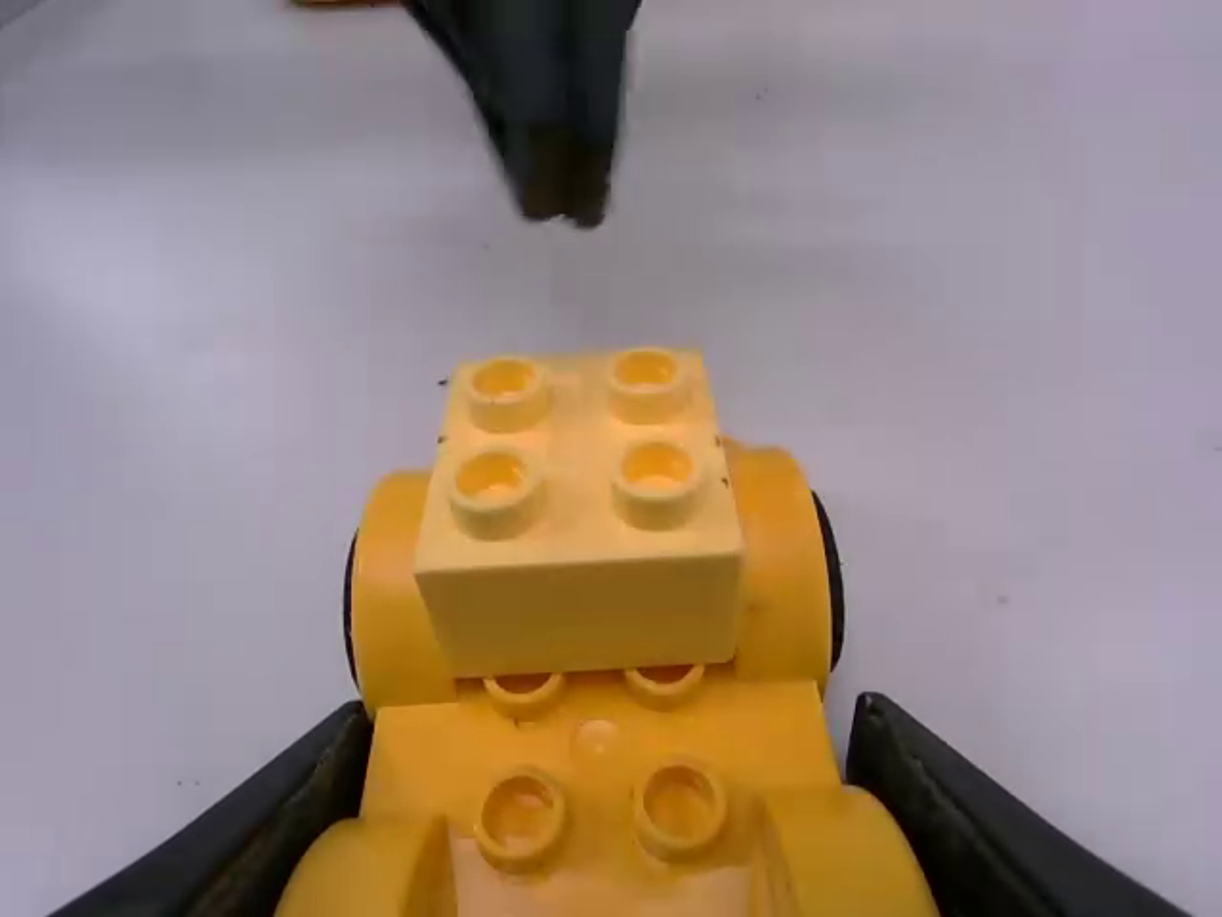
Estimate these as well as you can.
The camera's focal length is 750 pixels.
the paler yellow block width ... 3.1 cm
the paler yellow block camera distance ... 7.4 cm
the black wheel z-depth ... 9.4 cm
